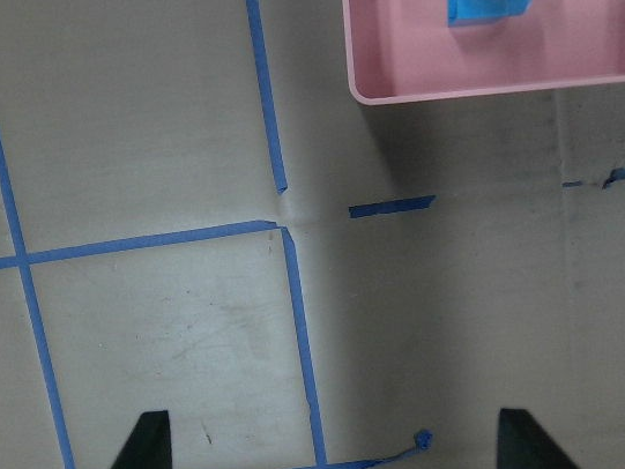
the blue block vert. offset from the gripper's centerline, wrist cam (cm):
19 up
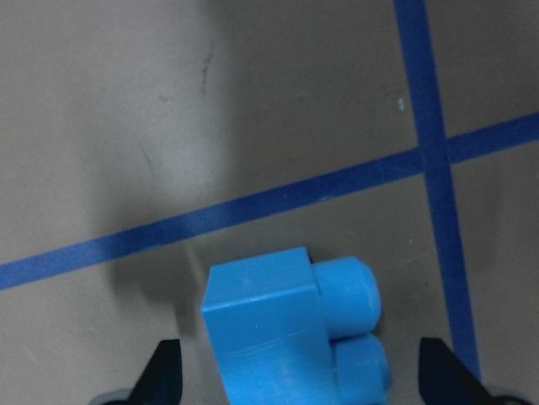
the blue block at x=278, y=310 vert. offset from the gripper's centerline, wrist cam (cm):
3 up
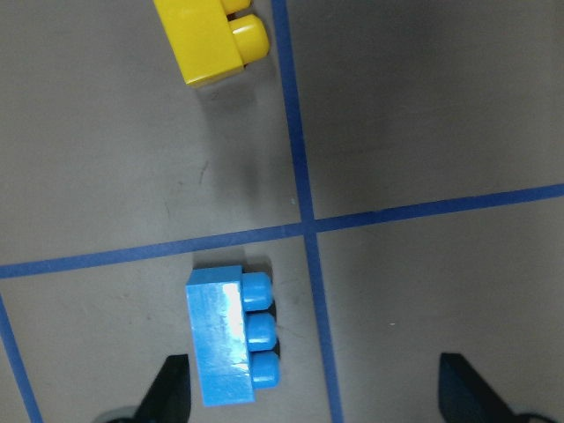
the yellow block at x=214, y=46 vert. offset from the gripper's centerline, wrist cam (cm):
15 up
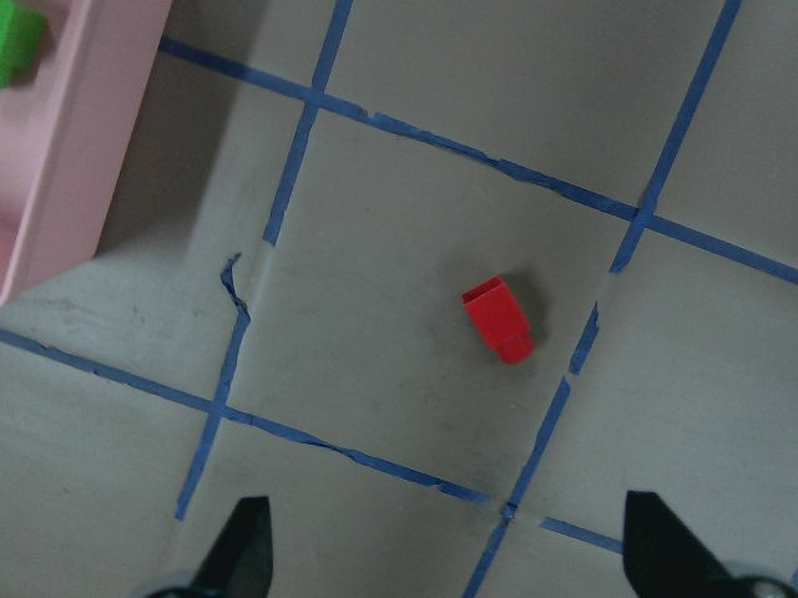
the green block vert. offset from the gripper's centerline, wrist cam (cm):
21 up
